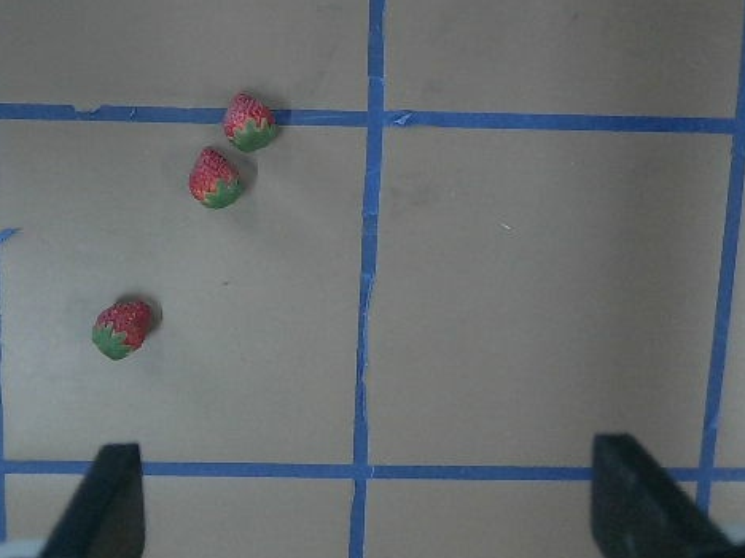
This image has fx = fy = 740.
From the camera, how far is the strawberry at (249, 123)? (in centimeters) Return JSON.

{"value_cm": 43.6}

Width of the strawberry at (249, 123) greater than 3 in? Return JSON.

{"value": false}

